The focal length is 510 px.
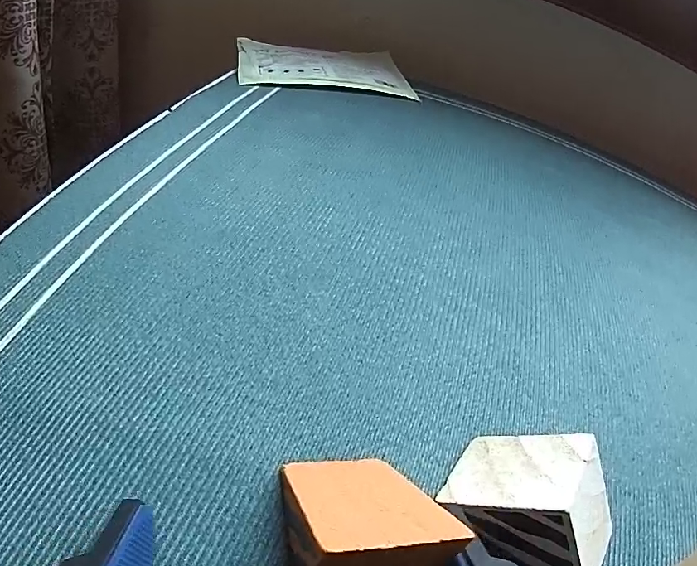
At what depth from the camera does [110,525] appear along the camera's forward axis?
88mm

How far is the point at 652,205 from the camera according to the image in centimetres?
36.7

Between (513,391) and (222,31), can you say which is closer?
(513,391)

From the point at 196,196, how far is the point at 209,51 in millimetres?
368

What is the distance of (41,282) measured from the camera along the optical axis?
0.171 m

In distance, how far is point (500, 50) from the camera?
0.454 meters

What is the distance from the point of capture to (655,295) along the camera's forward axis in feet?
0.839

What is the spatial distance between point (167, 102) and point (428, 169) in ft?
1.285

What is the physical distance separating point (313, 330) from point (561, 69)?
0.423 metres

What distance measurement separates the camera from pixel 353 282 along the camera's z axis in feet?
0.666

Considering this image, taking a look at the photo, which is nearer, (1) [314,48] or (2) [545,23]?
(2) [545,23]

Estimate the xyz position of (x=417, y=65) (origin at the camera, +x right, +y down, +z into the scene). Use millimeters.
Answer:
(73, -221, 481)

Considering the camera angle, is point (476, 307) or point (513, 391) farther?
point (476, 307)

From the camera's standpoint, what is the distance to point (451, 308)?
20.3cm

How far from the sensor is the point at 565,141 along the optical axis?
422 millimetres

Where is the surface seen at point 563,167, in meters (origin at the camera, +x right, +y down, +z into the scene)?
(0.166, -0.094, 0.366)

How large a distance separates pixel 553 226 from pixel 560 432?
0.153 metres

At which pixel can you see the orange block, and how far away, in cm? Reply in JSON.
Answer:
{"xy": [365, 531], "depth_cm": 8.8}
